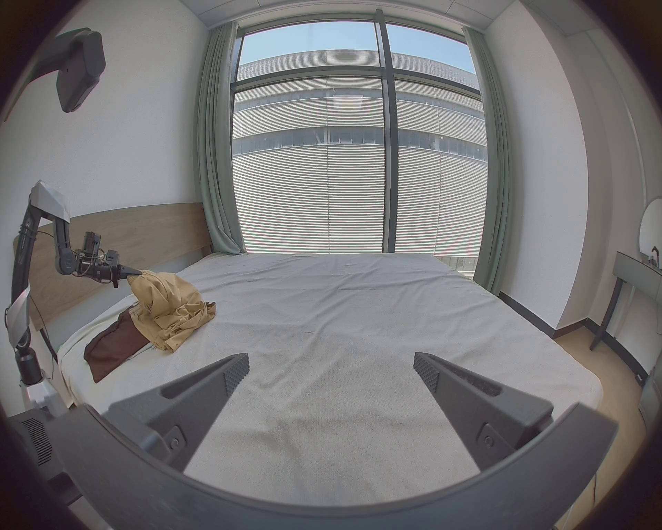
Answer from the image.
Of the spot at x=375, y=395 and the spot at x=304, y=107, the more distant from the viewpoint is the spot at x=304, y=107.
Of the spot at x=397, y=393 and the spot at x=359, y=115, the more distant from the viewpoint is the spot at x=359, y=115.
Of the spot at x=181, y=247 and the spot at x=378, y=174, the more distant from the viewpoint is the spot at x=378, y=174.
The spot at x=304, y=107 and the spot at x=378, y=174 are 88cm apart.
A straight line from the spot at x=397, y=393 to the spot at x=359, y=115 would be 182cm long.
